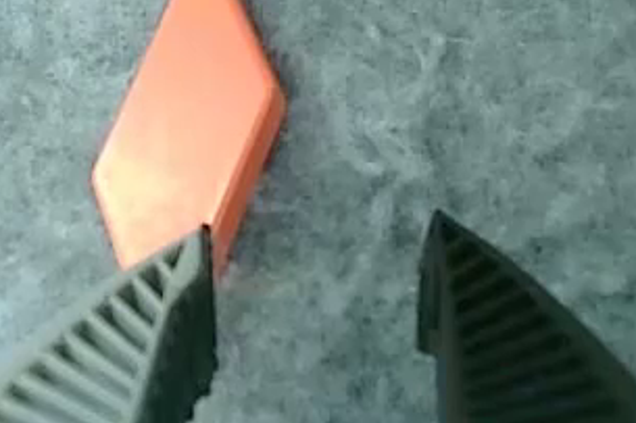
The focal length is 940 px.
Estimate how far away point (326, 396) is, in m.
0.138
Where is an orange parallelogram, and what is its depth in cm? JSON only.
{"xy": [192, 119], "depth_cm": 14.3}
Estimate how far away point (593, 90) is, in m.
0.144
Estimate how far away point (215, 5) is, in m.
0.148
